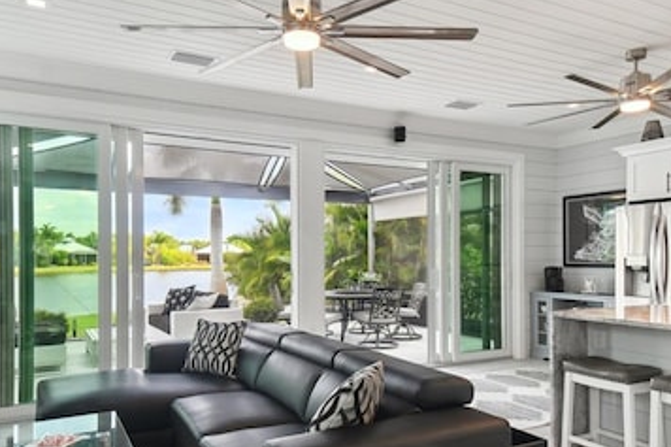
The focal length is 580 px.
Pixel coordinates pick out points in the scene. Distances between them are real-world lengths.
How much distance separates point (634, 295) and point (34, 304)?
5.66 metres

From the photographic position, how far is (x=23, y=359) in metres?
4.54

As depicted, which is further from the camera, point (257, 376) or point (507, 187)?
point (507, 187)

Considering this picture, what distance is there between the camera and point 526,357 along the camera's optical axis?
6980mm

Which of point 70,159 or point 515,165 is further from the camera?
point 515,165

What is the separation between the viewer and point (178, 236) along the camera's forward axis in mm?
11511

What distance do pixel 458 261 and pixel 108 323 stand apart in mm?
3958

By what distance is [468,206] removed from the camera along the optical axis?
703cm

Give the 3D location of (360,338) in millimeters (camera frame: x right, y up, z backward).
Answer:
(404, -1821, -8861)

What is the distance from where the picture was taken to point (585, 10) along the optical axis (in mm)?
3807

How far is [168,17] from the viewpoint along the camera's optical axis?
13.0 ft

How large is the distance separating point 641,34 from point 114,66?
405cm

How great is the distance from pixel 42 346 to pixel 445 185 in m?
4.50

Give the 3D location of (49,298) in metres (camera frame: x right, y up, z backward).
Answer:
(-2.30, -0.62, -4.65)

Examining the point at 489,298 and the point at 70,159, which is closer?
the point at 70,159

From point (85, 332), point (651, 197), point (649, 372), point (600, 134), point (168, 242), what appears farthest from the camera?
point (168, 242)

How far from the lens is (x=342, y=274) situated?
1081 centimetres

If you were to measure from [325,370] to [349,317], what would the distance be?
6.02 m

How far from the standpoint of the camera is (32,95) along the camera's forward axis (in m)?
4.64

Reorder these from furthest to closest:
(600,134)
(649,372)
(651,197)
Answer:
(600,134) → (651,197) → (649,372)

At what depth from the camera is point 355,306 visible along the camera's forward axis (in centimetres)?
961

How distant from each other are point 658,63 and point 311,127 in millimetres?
3069

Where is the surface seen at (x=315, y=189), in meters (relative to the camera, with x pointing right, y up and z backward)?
(-0.19, 0.32, -5.86)
